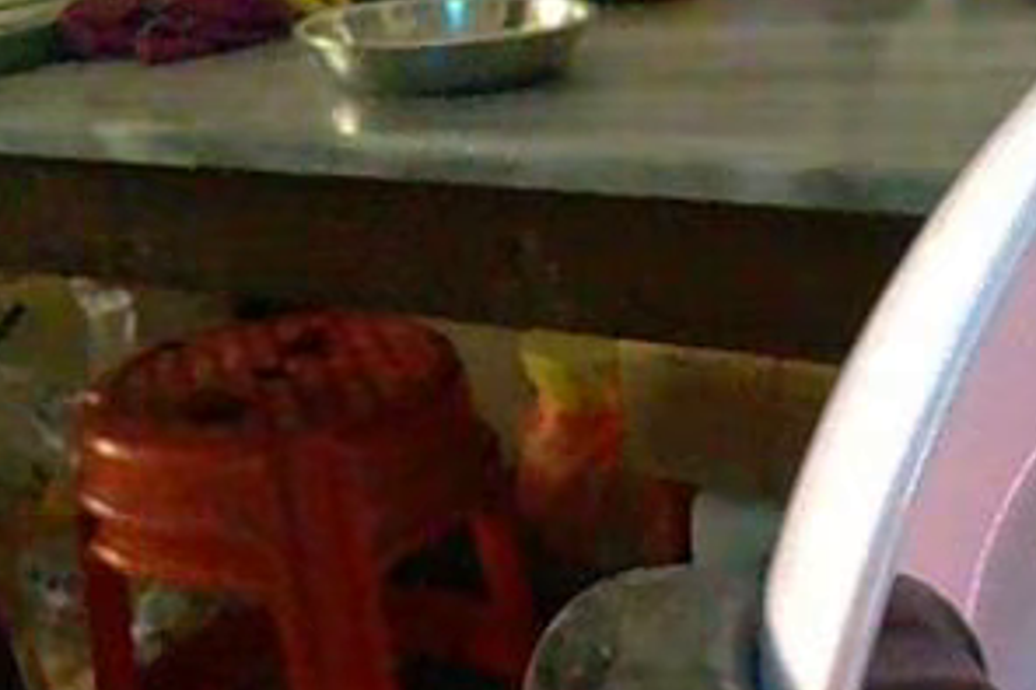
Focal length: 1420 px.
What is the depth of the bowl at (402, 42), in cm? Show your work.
Physical size ≈ 14.0 cm
Endpoints: (302, 42), (579, 42)
Apparent size = 579 − 302 = 277 px
Depth = focal length × physical size / apparent size = 1420 × 14.0 / 277 = 71.8 cm
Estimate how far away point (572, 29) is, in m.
0.712
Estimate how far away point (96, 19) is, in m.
0.849
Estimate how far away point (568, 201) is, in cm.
62.2
